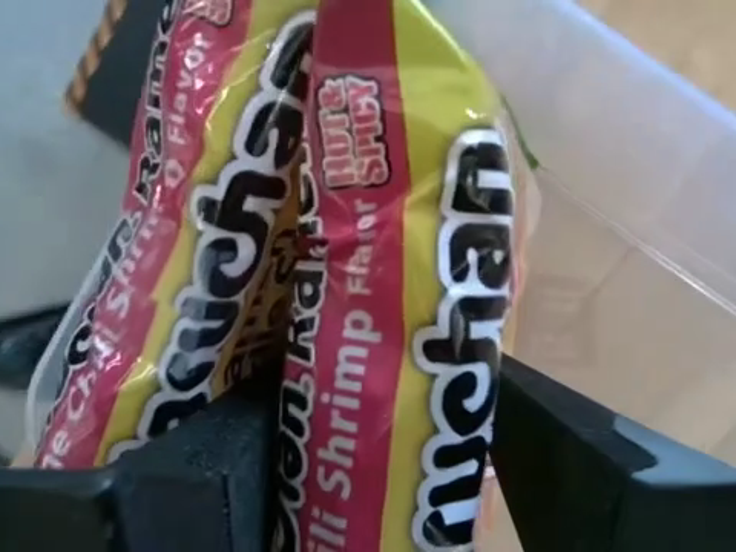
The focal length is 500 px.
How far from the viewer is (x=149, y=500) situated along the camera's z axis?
0.04 meters

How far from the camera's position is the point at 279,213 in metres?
0.08

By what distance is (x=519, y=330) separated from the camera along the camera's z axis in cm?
16.8

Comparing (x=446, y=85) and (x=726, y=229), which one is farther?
(x=726, y=229)

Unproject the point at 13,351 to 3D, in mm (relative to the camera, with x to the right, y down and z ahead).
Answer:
(-121, 26, 161)

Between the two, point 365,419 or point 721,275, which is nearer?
point 365,419

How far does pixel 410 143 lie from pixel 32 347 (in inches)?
6.40

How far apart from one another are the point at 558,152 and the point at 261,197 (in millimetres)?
118

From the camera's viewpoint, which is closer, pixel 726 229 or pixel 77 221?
pixel 726 229

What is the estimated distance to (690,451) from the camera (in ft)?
0.21

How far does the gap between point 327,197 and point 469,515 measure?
0.05 meters

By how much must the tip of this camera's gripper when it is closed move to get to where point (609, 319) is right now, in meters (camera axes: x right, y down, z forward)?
(0.074, -0.006, 0.054)

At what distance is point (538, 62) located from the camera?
0.526 ft

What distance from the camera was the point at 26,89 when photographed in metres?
1.06

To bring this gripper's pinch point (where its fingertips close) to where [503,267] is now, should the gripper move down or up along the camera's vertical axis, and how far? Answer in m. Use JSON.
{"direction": "up", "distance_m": 0.021}

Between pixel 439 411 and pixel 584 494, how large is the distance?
0.86 inches

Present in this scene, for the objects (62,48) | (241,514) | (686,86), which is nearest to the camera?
(241,514)

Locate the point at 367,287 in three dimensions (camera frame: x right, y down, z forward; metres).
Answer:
(0.000, 0.002, 0.068)

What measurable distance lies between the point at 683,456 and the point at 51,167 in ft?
4.21

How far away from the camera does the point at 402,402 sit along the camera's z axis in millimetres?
69

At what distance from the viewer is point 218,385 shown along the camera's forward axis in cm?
7.9

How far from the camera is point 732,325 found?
0.16m

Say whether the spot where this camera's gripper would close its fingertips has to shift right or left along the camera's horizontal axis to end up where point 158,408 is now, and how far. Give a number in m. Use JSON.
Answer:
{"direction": "left", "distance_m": 0.037}

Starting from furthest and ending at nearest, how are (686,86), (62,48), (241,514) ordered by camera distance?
(62,48) → (686,86) → (241,514)

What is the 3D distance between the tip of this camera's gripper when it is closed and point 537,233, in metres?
0.08

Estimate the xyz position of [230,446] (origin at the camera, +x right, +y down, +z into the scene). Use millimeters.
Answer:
(-18, 22, 62)

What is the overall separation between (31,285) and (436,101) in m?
1.30
